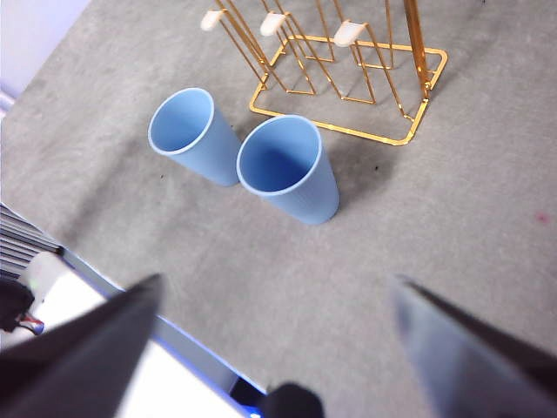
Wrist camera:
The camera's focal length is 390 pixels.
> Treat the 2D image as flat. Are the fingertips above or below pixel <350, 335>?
Above.
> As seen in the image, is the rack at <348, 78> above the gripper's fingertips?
Yes.
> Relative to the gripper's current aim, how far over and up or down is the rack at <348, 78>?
Right by 8 cm, then up by 4 cm.
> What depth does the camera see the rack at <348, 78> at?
Around 49 cm.
